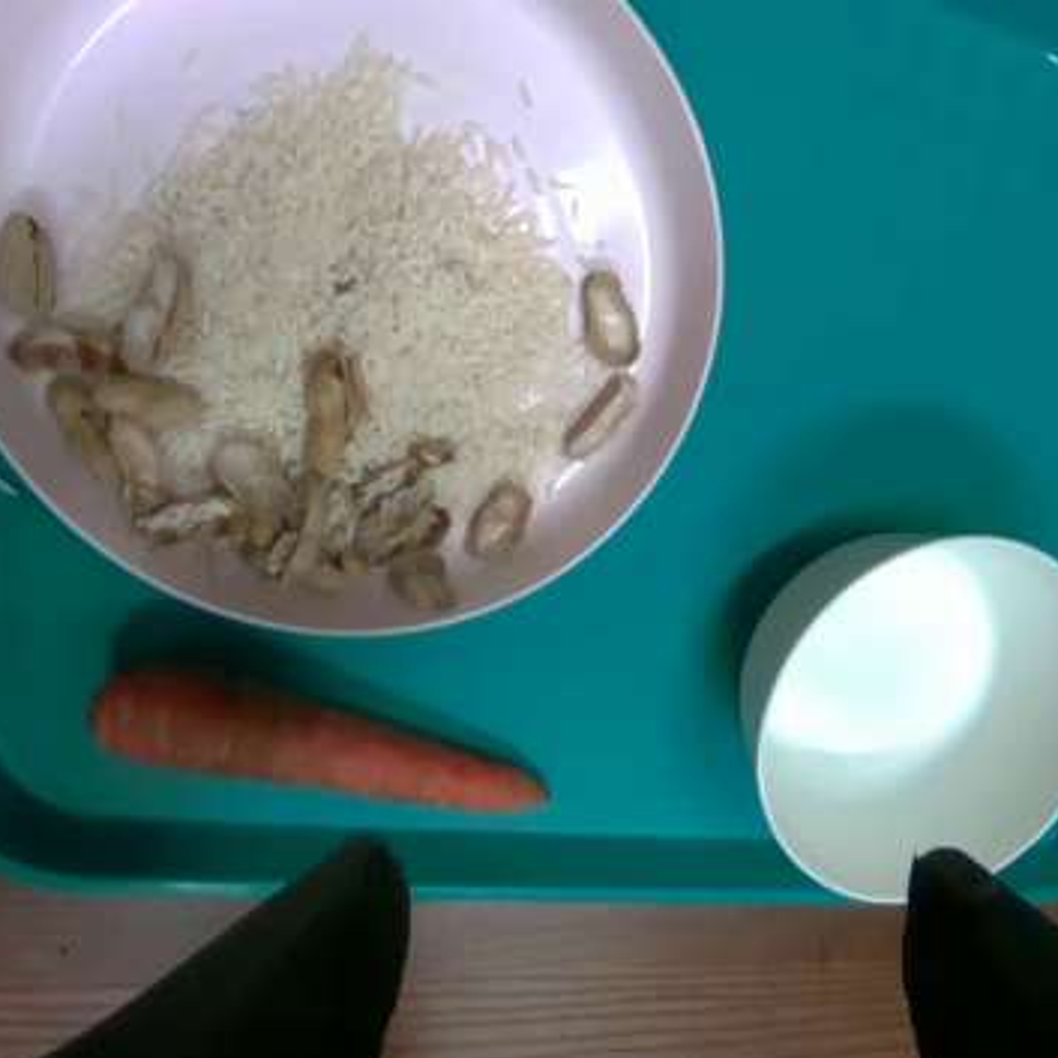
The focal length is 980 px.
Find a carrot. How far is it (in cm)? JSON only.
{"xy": [187, 720], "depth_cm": 24.7}
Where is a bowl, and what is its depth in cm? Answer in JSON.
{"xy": [79, 85], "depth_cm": 22.2}
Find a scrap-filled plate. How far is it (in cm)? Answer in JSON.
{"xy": [319, 190], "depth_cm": 24.0}
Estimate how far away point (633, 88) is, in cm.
24.8
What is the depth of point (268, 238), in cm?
23.8
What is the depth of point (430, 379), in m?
0.253
